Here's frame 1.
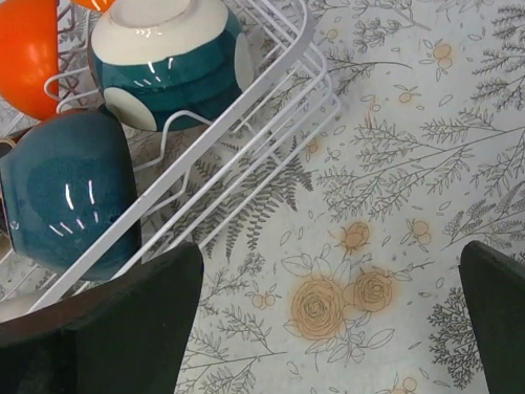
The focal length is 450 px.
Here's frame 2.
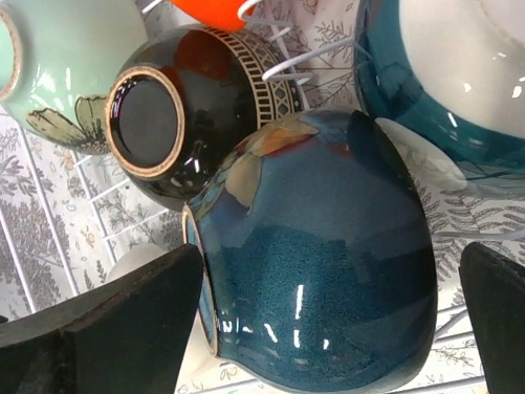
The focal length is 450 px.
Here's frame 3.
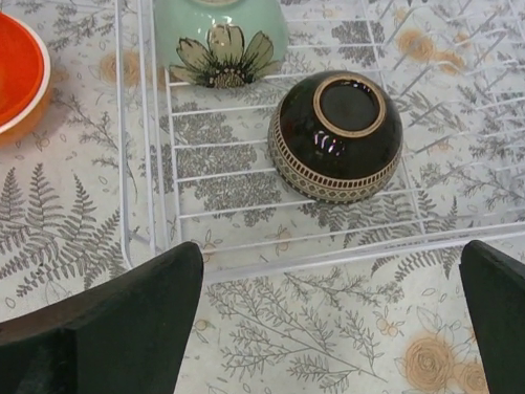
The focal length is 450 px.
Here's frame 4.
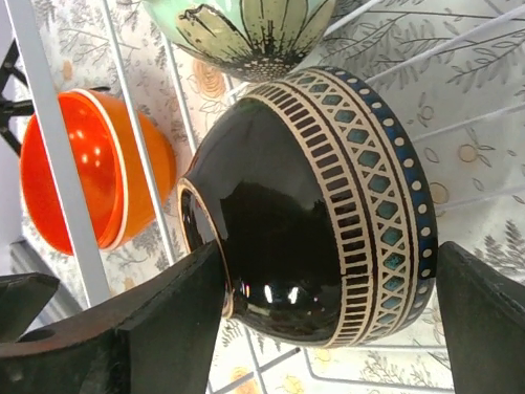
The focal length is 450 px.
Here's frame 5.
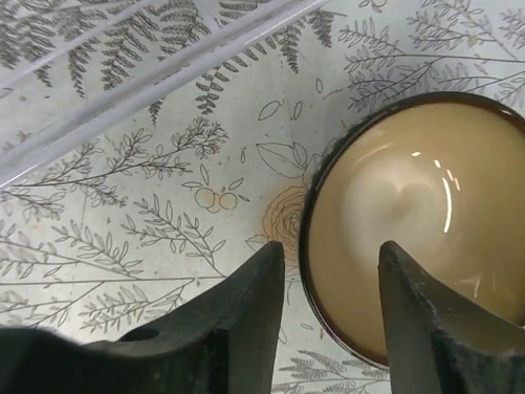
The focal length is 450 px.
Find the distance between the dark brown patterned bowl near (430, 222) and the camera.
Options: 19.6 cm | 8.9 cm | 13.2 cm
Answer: 19.6 cm
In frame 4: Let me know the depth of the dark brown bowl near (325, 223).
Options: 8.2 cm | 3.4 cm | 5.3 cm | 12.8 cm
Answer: 12.8 cm
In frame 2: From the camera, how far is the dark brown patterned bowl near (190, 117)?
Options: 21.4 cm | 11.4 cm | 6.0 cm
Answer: 21.4 cm
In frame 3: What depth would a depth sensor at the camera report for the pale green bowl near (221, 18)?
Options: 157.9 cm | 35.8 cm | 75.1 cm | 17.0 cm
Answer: 35.8 cm
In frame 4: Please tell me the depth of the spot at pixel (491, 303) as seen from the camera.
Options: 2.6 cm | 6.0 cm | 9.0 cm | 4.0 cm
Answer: 9.0 cm
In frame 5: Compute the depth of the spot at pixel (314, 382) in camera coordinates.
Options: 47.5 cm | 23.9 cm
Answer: 23.9 cm
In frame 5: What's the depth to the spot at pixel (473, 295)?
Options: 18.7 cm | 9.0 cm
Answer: 18.7 cm
